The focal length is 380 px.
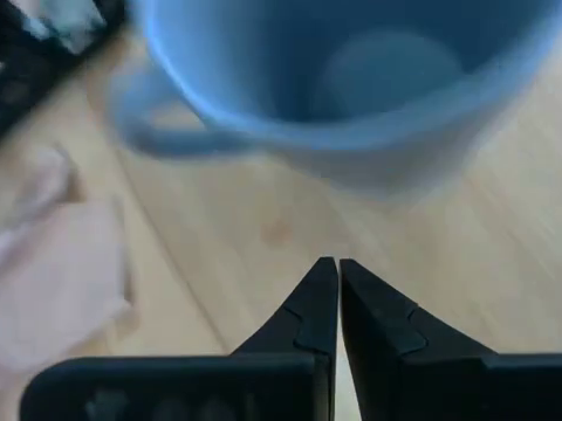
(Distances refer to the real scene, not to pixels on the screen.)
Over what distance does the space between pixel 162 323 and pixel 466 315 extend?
11.26 inches

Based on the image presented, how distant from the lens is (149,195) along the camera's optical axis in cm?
37.9

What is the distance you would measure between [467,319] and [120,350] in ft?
1.075

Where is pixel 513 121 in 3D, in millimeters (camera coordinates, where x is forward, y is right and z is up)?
(137, 88, 34)

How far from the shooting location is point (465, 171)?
140 millimetres

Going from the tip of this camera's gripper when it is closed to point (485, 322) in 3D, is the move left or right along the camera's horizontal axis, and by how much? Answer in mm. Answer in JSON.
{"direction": "right", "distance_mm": 54}

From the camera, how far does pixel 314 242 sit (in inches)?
12.29

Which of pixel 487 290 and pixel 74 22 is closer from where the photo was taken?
pixel 487 290

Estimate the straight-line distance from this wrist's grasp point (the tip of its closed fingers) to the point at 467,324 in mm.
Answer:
58

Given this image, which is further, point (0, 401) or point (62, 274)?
point (0, 401)

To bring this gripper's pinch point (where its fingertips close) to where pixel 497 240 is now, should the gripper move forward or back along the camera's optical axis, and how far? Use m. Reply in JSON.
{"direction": "forward", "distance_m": 0.025}

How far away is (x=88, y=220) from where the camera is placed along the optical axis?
38.8cm

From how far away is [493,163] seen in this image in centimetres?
13.7

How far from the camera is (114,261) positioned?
14.73 inches

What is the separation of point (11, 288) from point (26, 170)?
15.2 cm

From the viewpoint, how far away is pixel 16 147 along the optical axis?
455mm

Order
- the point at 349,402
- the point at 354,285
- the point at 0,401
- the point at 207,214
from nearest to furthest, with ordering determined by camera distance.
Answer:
the point at 354,285 → the point at 349,402 → the point at 207,214 → the point at 0,401

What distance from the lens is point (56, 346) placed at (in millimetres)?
372

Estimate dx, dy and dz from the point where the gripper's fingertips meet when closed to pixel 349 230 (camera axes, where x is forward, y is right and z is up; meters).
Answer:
(0.195, 0.036, 0.002)

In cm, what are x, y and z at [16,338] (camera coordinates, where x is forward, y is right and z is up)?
(35.9, -23.6, -11.5)

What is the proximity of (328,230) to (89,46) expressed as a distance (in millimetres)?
327

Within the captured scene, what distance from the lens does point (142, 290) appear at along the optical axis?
36.4 centimetres

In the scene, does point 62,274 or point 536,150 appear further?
point 62,274

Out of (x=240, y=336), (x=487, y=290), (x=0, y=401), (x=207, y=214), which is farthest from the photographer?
(x=0, y=401)

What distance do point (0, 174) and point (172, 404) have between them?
0.524 meters

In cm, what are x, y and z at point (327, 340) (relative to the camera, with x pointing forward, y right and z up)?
(6.3, 0.8, -2.2)
